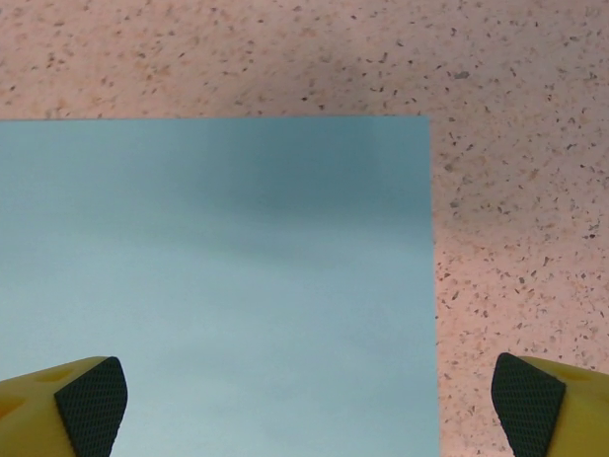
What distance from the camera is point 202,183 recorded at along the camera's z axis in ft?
0.556

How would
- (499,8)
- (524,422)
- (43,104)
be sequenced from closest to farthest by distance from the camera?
1. (524,422)
2. (43,104)
3. (499,8)

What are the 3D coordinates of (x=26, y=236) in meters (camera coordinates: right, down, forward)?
(-0.118, 0.003, 0.162)

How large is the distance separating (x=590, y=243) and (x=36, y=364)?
0.264m

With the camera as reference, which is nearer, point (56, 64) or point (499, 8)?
point (56, 64)

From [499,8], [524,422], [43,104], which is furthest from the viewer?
[499,8]

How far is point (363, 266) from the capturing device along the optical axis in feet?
0.583

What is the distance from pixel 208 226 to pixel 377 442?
0.419ft

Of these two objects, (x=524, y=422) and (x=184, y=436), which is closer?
(x=524, y=422)

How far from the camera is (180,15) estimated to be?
16.7 centimetres

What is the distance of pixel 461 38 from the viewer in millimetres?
182

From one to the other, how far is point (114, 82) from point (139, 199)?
0.051m

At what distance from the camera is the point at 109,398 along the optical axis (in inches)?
3.37

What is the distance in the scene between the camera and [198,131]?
0.554ft

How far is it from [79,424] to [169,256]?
0.098 m

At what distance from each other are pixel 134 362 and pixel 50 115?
0.365ft

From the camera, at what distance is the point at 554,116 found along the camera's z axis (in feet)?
0.615

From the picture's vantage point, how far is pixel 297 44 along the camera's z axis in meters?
0.173

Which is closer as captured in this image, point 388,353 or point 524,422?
point 524,422

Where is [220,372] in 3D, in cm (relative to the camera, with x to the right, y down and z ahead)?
(-3.7, 6.4, 17.1)

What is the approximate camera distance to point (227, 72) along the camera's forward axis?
17.0cm

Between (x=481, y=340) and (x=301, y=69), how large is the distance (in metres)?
0.152

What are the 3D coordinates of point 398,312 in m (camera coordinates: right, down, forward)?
(0.044, 0.039, 0.180)
